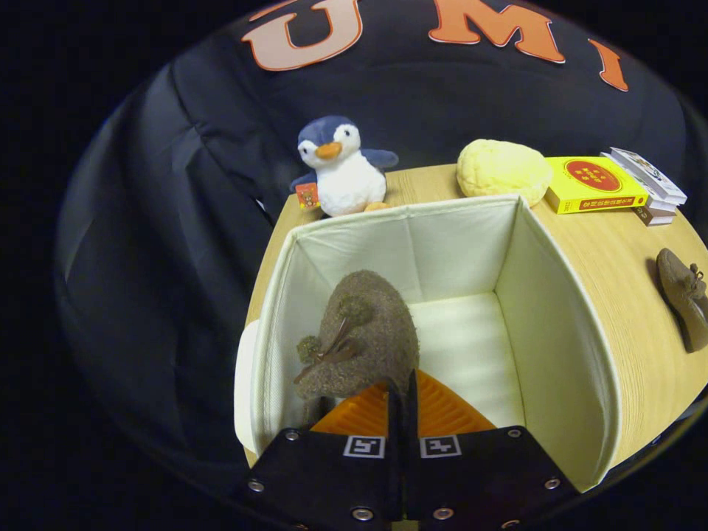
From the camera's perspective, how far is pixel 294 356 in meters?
0.152

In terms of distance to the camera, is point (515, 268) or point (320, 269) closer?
point (515, 268)

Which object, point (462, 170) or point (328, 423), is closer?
point (328, 423)

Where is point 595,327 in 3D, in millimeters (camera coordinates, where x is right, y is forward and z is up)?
(119, 71, -36)

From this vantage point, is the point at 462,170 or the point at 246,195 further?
the point at 246,195

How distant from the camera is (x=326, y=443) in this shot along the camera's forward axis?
0.202ft

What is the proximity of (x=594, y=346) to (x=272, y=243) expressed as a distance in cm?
53.0

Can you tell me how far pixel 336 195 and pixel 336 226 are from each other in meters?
0.209

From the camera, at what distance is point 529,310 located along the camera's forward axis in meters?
0.159

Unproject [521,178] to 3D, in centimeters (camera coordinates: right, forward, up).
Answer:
(23.8, 27.2, 15.5)

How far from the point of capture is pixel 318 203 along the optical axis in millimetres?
423

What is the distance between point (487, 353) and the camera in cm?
21.0

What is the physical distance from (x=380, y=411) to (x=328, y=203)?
1.207ft

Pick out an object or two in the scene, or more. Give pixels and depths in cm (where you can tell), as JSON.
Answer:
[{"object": "open cream fabric storage box", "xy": [552, 332], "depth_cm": 11.8}, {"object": "light wood-grain table", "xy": [626, 296]}, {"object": "brown lace bow", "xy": [361, 335]}, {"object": "yellow flat box", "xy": [592, 184], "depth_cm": 26.7}]

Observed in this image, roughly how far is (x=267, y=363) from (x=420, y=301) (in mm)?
199

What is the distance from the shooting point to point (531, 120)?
37.9 cm

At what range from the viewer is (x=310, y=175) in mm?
394

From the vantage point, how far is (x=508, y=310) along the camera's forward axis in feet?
0.685
